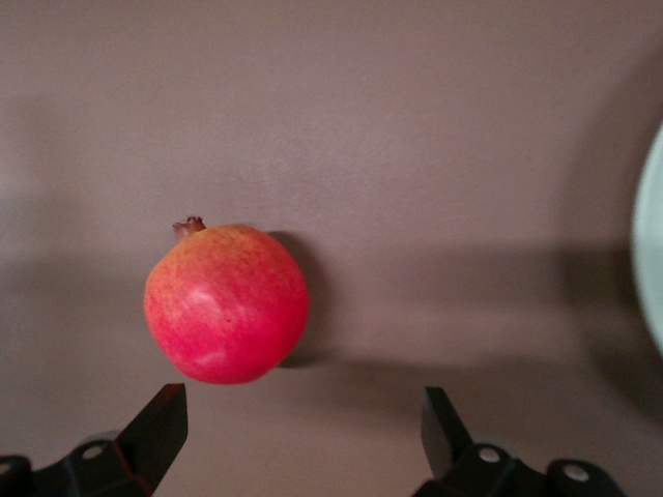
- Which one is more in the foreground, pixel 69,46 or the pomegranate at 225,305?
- the pomegranate at 225,305
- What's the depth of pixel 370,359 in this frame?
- roughly 22.9 centimetres
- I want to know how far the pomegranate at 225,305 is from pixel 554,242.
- roughly 16.2 centimetres
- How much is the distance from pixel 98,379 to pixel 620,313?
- roughly 32.1 centimetres
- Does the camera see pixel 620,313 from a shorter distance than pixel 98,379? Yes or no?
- yes
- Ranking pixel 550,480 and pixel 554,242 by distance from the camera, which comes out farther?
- pixel 554,242
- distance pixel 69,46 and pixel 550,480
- roughly 34.3 centimetres
